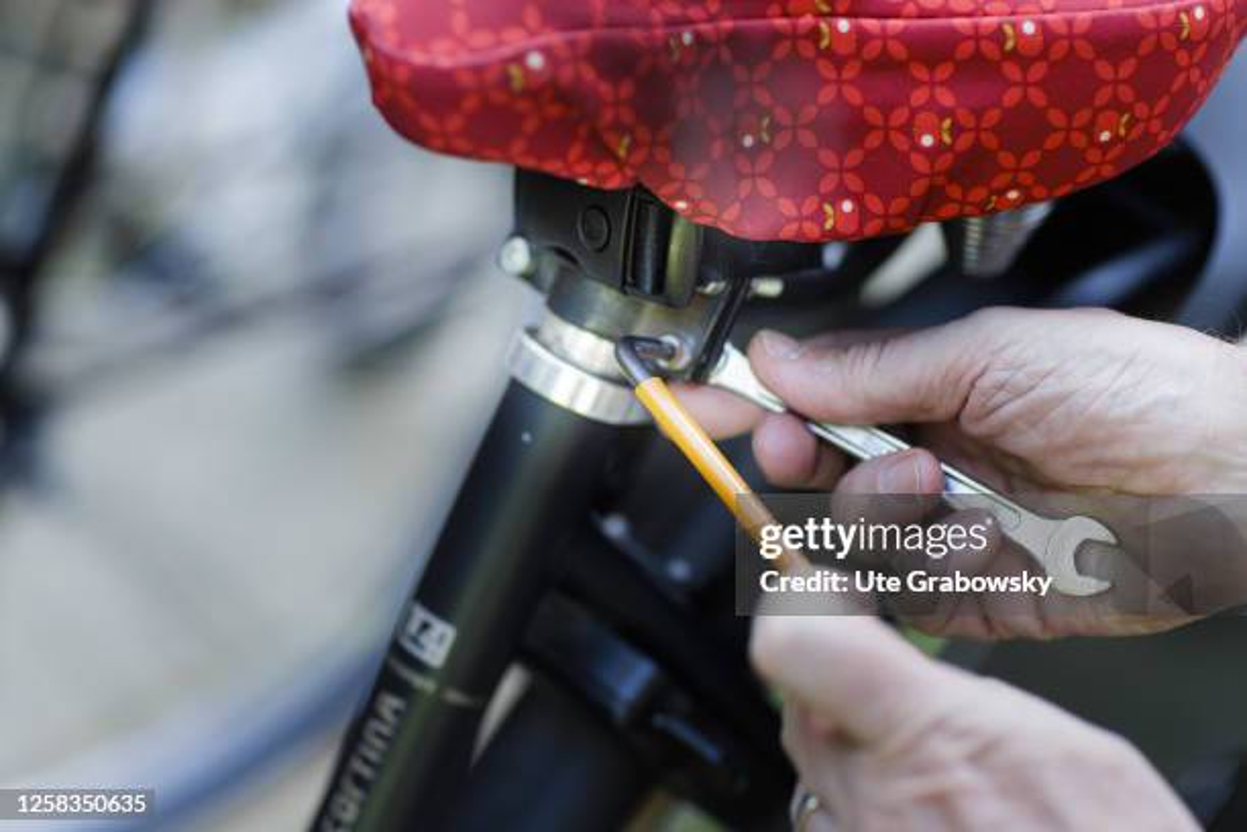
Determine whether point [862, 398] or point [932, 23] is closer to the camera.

Between point [932, 23] and point [862, 398], the nearer to the camera turns out to be point [932, 23].

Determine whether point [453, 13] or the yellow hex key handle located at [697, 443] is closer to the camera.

Between the yellow hex key handle located at [697, 443] and point [453, 13], the nearer to the camera turns out to be point [453, 13].

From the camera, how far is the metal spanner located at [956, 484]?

Along the camera's viewing axis, the metal spanner located at [956, 484] is 55.4 cm out.

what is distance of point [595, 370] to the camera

The range from the camera to point [595, 370] is 54.6 cm.

